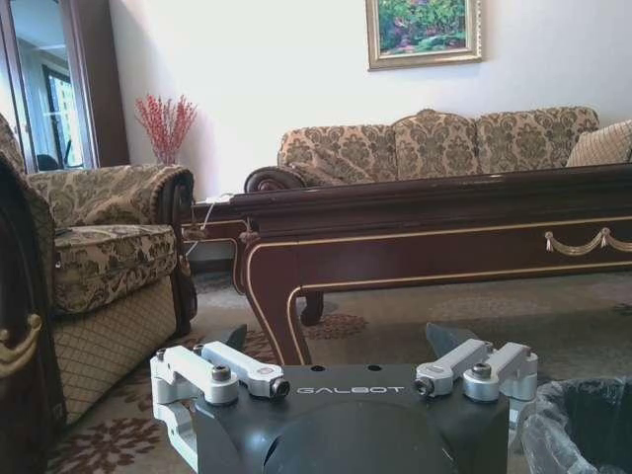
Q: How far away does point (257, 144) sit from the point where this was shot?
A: 2814 millimeters
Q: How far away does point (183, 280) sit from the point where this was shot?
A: 1478 millimeters
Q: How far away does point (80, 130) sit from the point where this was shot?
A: 2420 millimeters
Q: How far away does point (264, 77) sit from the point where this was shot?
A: 2756 millimeters
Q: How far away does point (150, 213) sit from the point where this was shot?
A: 1313 millimeters
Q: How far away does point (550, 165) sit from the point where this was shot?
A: 2325 millimeters
